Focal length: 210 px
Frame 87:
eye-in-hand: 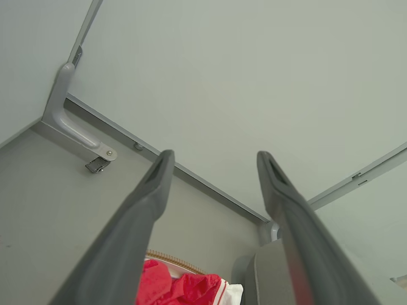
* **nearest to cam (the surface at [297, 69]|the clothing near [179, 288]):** The clothing near [179, 288].
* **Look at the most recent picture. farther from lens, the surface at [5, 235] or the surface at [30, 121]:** The surface at [30, 121].
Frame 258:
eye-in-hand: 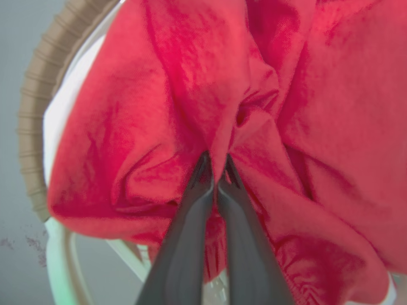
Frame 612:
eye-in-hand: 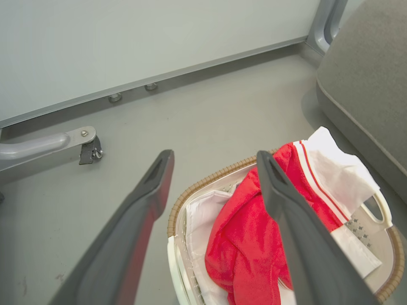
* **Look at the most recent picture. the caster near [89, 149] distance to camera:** 0.48 m.
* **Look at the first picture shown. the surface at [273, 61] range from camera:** 0.54 m.
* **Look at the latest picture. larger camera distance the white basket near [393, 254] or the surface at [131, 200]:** The white basket near [393, 254].
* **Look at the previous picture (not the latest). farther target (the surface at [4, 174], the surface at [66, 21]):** The surface at [4, 174].
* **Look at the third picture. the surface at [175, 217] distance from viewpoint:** 0.30 m.
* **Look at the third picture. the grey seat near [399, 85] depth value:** 0.32 m.
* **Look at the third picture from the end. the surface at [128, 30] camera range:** 0.52 m.
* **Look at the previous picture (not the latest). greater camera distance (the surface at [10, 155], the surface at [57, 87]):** The surface at [10, 155].
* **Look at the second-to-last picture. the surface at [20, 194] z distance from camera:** 0.27 m.
